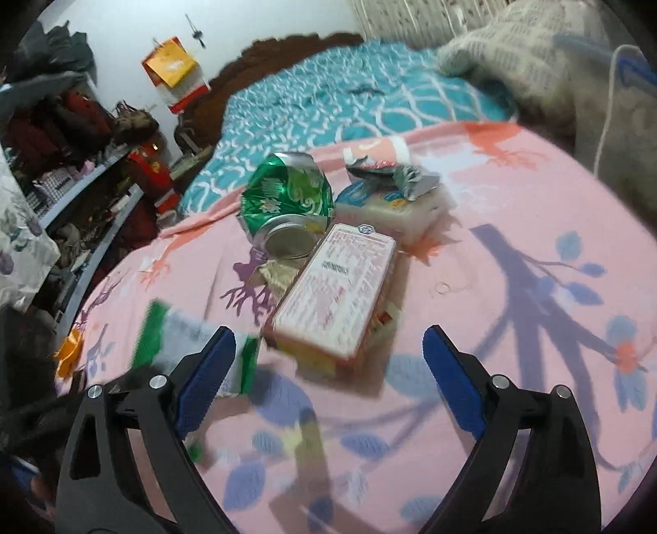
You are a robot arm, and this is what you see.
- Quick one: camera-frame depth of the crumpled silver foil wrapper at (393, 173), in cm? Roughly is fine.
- about 20 cm
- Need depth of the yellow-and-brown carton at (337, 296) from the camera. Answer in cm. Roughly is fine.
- about 15 cm
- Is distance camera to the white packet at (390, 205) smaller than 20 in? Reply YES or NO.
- YES
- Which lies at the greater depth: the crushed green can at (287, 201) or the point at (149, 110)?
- the point at (149, 110)
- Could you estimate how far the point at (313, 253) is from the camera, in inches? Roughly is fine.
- about 7 in
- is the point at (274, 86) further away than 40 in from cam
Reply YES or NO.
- YES
